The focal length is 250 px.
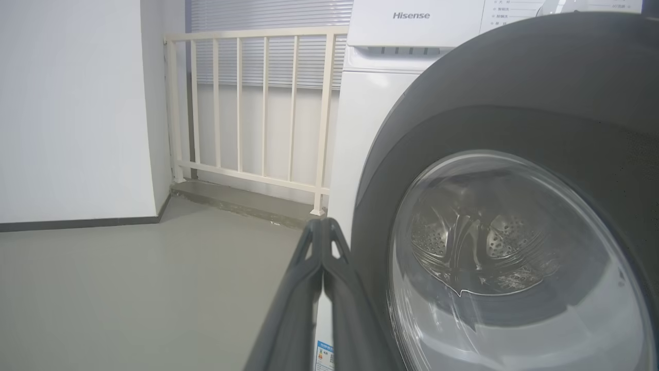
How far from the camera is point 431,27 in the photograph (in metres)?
0.37

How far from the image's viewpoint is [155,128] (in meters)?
1.28

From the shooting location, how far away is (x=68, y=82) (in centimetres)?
105.1

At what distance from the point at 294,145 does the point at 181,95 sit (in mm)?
775

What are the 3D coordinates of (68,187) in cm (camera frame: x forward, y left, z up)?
(114.8, 119.6, -3.2)

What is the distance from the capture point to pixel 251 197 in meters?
1.61

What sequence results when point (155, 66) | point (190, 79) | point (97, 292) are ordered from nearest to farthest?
point (97, 292) → point (155, 66) → point (190, 79)

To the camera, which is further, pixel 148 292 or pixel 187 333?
pixel 148 292

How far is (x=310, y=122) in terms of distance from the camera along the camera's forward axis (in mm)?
1367

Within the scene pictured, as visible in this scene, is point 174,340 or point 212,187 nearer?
point 174,340

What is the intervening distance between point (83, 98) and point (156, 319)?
1.02 metres

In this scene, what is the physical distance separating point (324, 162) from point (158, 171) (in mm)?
867

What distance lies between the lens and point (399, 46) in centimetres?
38.5

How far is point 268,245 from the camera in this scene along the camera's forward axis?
1.20 meters

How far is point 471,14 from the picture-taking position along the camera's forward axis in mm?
347

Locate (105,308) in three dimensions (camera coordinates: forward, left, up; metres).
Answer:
(0.740, 0.658, -0.379)

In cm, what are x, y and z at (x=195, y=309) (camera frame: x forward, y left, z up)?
(77.9, 40.3, -39.5)

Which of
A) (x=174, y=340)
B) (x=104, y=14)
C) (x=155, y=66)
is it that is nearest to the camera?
(x=174, y=340)

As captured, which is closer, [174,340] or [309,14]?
[174,340]

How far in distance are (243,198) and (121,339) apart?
97.4 cm

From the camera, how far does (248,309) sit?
0.80 metres

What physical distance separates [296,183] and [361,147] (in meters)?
1.02

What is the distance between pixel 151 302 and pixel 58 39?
114.1cm
